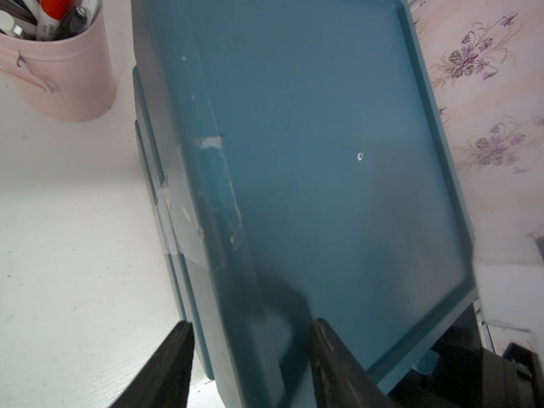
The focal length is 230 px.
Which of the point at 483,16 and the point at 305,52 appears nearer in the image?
the point at 305,52

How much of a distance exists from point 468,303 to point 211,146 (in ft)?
0.654

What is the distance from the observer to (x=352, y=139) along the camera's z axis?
131mm

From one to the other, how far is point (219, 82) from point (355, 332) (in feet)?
0.406

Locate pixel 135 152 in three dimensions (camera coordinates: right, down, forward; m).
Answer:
(-0.168, -0.059, 0.265)

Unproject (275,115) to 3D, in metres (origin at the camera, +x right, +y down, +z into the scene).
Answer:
(0.001, -0.038, 0.104)

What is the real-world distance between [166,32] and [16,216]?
25.9 cm

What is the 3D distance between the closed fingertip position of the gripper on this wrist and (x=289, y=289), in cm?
2.2

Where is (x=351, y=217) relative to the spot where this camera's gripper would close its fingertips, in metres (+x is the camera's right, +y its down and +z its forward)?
(0.049, -0.043, 0.027)

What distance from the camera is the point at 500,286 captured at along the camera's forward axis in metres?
0.615

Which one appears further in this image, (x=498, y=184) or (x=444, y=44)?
(x=444, y=44)

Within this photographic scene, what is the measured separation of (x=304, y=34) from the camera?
122 millimetres

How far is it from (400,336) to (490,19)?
0.754 meters

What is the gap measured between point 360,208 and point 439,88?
0.720 metres

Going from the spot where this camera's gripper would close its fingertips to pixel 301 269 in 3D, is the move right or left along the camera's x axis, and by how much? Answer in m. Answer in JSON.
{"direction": "right", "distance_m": 0.021}

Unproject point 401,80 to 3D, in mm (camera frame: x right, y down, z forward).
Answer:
(90, -82, 168)

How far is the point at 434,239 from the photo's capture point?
163mm

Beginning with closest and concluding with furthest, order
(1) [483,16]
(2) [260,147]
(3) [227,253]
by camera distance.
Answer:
(3) [227,253], (2) [260,147], (1) [483,16]

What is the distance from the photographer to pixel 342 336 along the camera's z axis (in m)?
0.110

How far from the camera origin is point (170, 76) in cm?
7.5

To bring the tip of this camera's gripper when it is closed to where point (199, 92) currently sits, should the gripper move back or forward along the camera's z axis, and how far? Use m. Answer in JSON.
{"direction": "back", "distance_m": 0.017}

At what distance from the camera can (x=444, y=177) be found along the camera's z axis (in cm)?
18.0

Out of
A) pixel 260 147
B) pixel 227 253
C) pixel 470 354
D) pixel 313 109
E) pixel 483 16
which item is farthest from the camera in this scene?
pixel 483 16

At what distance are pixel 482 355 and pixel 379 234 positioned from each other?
0.112 meters

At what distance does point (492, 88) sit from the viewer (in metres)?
0.572

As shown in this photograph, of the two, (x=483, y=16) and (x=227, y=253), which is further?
(x=483, y=16)

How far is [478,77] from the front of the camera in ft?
1.926
